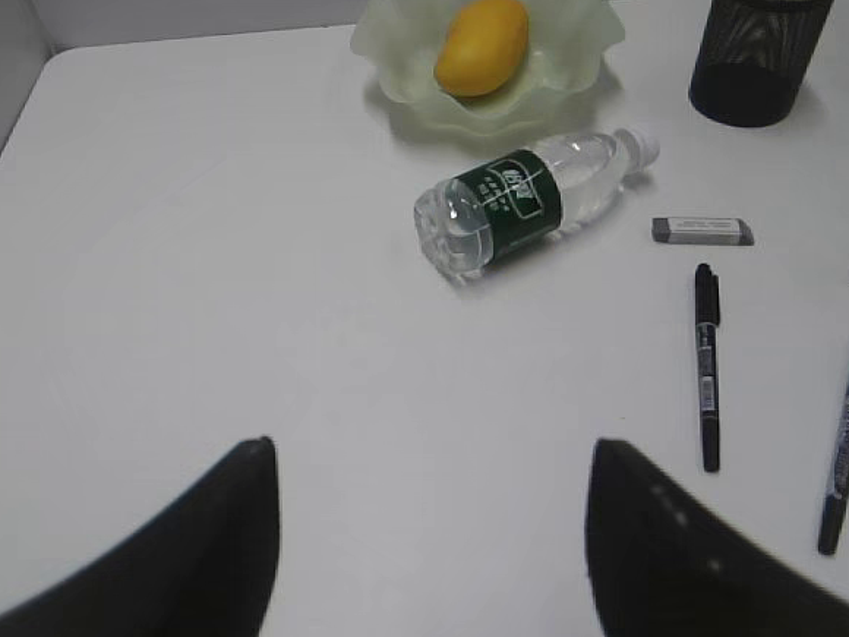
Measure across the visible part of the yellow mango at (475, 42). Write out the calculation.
Actual span ~ 6.1 cm
Edges: (448, 33), (520, 59)
Span in the image = sqrt((520 - 448)**2 + (59 - 33)**2) = 77 px
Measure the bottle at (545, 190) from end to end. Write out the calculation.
Actual span ~ 18.3 cm
Edges: (421, 243), (658, 142)
Span in the image = sqrt((658 - 421)**2 + (243 - 142)**2) = 258 px
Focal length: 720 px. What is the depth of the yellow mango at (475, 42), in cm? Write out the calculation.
Depth = focal length * actual span / span in the image = 720 * 6.1 / 77 = 57.0 cm
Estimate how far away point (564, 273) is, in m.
0.46
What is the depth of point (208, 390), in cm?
41.8
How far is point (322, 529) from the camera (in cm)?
36.0
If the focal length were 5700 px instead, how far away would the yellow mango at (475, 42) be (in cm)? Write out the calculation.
Depth = focal length * actual span / span in the image = 5700 * 6.1 / 77 = 451.6 cm
